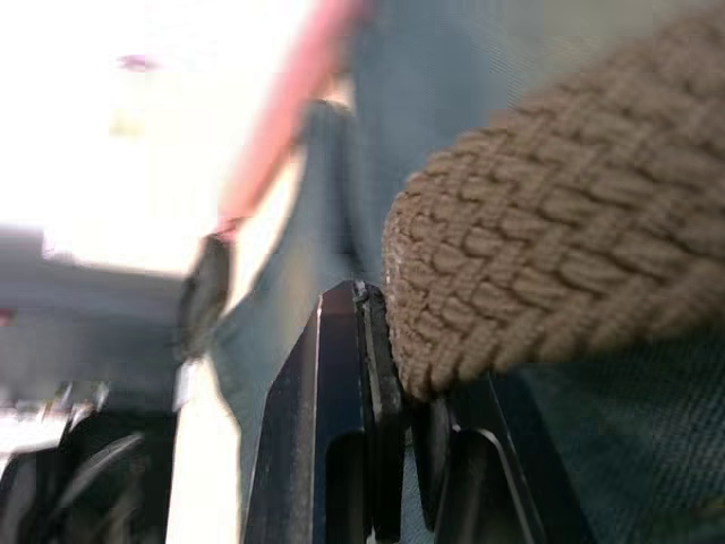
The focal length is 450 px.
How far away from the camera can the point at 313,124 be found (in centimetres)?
29.7

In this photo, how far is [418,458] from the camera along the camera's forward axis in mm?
67

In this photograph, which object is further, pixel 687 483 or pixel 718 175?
pixel 687 483

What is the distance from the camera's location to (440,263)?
0.06 metres

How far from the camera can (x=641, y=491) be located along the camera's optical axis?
0.290 ft

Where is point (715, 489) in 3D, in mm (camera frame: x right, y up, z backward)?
(65, -40, -80)

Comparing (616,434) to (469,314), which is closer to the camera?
(469,314)

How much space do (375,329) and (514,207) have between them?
28mm

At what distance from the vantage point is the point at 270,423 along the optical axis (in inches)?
2.47

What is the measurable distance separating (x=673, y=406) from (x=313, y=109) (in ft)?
0.89

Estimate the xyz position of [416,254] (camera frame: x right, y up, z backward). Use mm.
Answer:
(8, 2, -65)

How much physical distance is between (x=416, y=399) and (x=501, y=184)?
32 millimetres

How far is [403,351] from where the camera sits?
0.209 feet

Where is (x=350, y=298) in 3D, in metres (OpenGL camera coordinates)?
(-0.002, -0.005, -0.078)

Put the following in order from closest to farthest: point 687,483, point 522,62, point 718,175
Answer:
point 718,175, point 687,483, point 522,62

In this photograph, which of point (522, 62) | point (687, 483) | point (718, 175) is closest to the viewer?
point (718, 175)

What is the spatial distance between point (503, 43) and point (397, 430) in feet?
0.50

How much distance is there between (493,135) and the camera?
0.06 m

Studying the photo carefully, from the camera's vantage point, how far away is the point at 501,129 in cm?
6.2

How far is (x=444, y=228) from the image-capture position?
0.06m

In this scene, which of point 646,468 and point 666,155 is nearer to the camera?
point 666,155

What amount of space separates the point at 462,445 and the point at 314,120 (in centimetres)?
27.1
